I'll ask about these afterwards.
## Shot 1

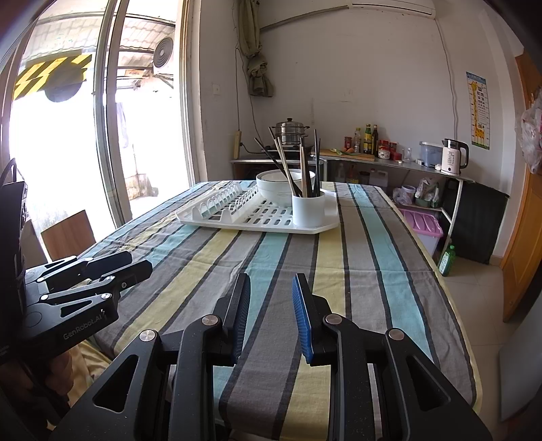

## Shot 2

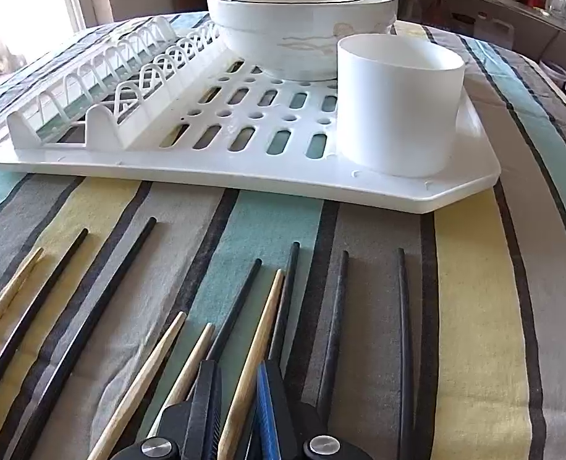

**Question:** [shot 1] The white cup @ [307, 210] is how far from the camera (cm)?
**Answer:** Somewhere near 39.3 cm.

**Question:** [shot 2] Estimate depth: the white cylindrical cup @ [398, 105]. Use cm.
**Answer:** The camera is 16.7 cm from the white cylindrical cup @ [398, 105].

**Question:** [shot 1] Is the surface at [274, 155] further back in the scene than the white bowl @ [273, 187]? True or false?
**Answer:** true

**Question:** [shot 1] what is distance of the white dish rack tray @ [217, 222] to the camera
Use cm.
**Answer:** Depth: 44.7 cm.

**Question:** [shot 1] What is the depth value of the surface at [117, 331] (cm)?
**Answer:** About 18.8 cm.

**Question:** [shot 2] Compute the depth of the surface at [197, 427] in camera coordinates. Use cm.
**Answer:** It's about 7.8 cm away.

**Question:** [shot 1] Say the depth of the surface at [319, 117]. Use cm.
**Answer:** It's 161.1 cm away.

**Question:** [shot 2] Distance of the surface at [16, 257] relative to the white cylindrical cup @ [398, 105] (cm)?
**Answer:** Around 21.2 cm, point to point.

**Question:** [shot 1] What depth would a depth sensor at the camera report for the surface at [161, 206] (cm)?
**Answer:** Its depth is about 62.8 cm.

